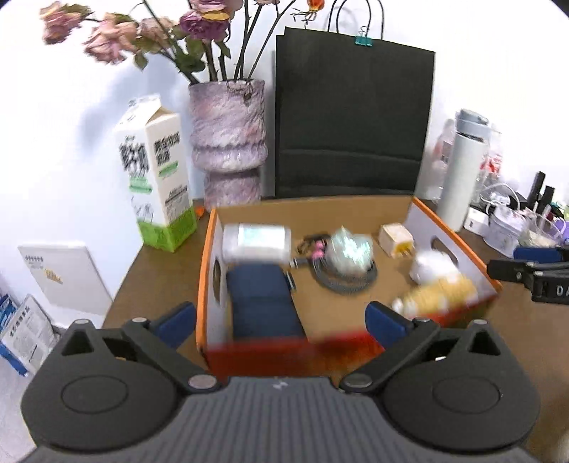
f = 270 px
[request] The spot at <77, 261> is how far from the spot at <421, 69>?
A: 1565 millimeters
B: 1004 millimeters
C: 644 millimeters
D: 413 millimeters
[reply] B
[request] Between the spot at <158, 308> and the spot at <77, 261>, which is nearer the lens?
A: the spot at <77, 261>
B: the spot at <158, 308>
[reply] B
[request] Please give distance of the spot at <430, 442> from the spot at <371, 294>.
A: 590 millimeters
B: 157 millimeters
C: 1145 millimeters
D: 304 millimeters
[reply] D
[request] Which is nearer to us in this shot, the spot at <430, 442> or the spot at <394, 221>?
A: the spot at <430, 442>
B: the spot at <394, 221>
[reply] A
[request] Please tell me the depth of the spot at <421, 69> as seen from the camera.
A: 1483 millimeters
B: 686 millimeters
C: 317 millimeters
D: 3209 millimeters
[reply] C
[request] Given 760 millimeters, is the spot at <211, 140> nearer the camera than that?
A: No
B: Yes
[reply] B
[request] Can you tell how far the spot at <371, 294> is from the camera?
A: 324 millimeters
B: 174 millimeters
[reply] A
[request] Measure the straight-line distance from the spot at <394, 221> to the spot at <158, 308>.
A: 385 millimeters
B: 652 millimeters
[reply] A
